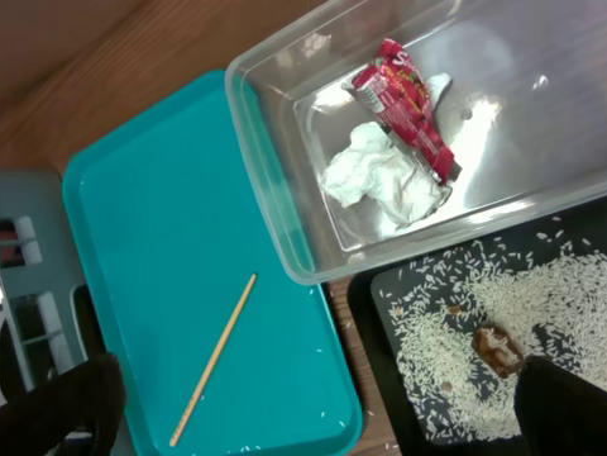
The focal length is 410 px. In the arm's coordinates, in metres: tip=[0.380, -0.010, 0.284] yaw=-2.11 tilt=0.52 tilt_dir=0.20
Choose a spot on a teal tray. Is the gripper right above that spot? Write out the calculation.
Teal tray: pixel (173, 240)
Where the gripper would land: (436, 251)
Offset right in the image ≈ -0.294 m
Offset up in the image ≈ -0.001 m
Image right, in the arm's axes = (cos(yaw), sin(yaw)) = (cos(-2.11), sin(-2.11)) = (-0.513, -0.858)
Image up, in the arm's axes = (-sin(yaw), cos(yaw)) = (0.858, -0.513)
Move = offset right · image right + offset up · image up = -0.294 · (-0.513, -0.858) + (-0.001) · (0.858, -0.513) = (0.150, 0.253) m
Goal = tip + move = (0.380, -0.010) + (0.150, 0.253) = (0.530, 0.243) m
Length of the move = √(0.150² + 0.253²) = 0.294 m
Lined up (within 0.02 m)? 0.294 ≥ 0.02, so no
